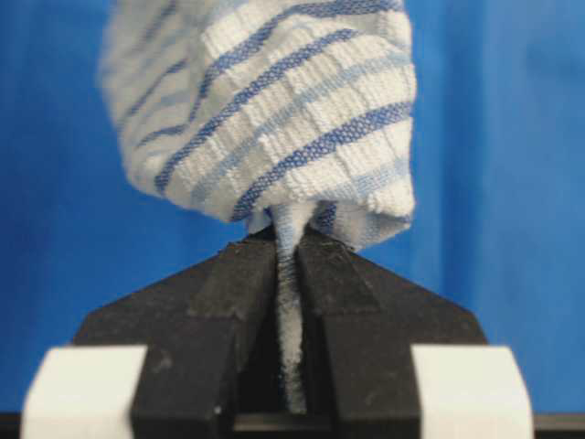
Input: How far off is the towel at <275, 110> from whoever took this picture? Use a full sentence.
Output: The towel at <275, 110> sits 12.0 cm from the camera.
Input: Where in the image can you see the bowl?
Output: I can't answer that: there isn't a bowl in the photo.
